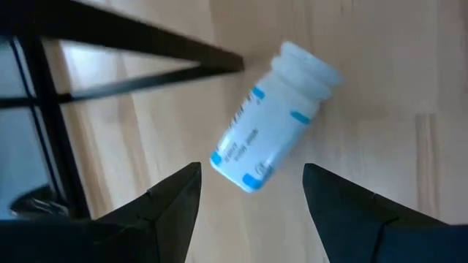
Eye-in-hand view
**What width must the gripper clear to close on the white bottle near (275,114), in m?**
About 0.035 metres.

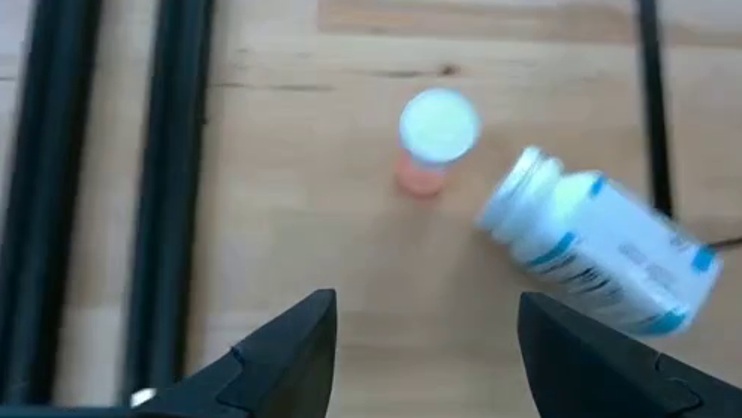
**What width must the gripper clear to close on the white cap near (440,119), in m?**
About 0.028 metres.

